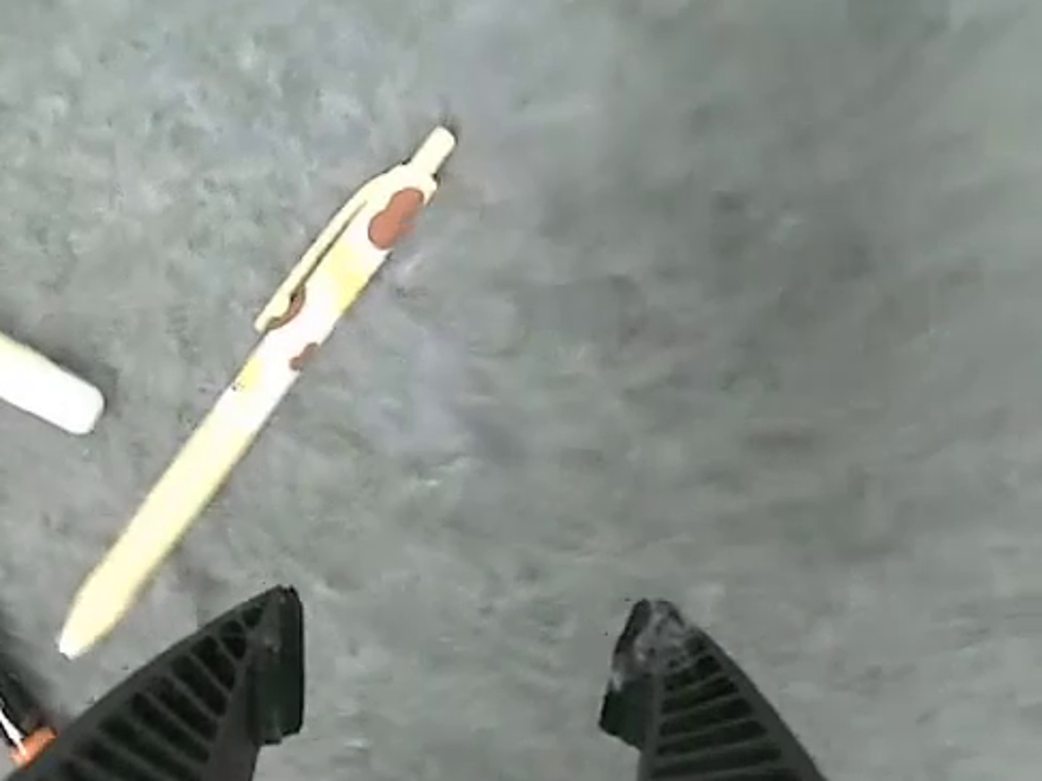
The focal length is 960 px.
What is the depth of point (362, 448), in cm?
22.6
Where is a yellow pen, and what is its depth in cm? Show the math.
Pixel: (332, 272)
Edges: (59, 647), (439, 127)
Size in pixels = √((439 - 59)² + (647 - 127)²) = 644 px
True size ≈ 14.8 cm
Depth = focal length × true size / size in pixels = 960 × 14.8 / 644 = 22.1 cm
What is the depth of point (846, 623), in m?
0.229
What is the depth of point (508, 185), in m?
0.221
